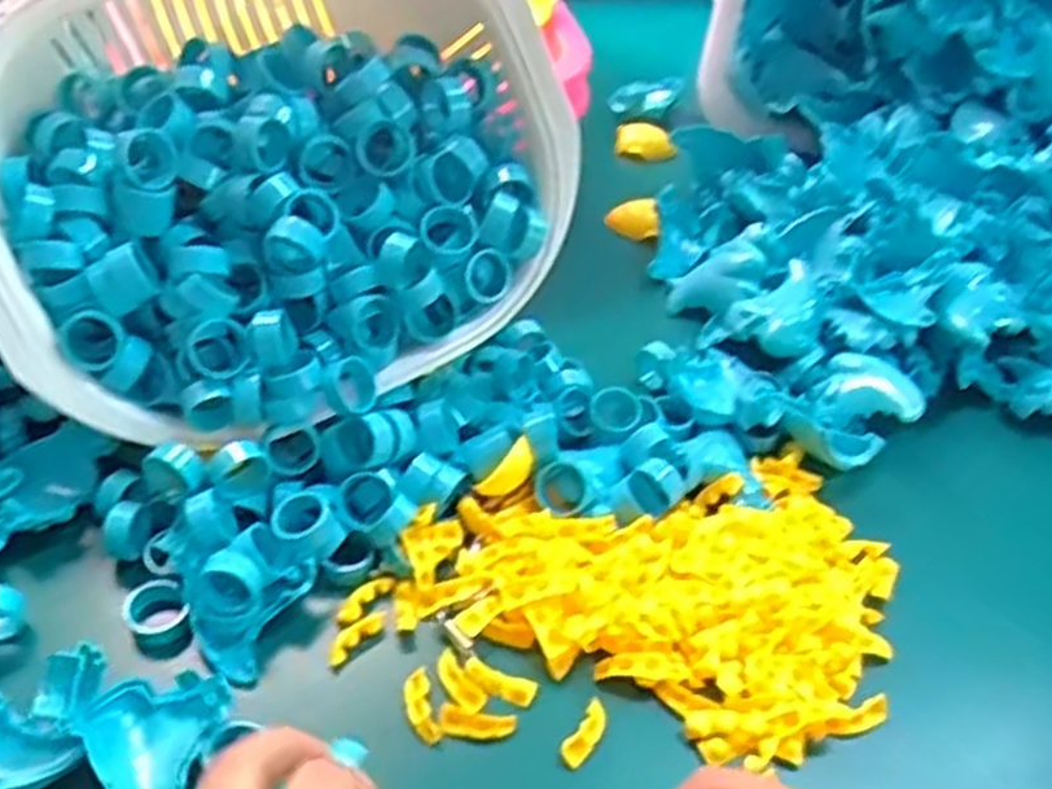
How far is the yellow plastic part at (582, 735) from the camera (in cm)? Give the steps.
Endpoints: (604, 707), (564, 766)
Physical size ≈ 2.9 cm
Size in pixels = sqrt((604 - 564)^2 + (766 - 707)^2) = 71 px
Focal length ≈ 990 px
Distance = focal length * physical size / size in pixels = 990 * 2.9 / 71 = 40.4 cm
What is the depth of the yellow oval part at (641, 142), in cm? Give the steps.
Endpoints: (613, 146), (676, 150)
Physical size ≈ 4.6 cm
Size in pixels = sqrt((676 - 613)^2 + (150 - 146)^2) = 63 px
Distance = focal length * physical size / size in pixels = 990 * 4.6 / 63 = 72.3 cm
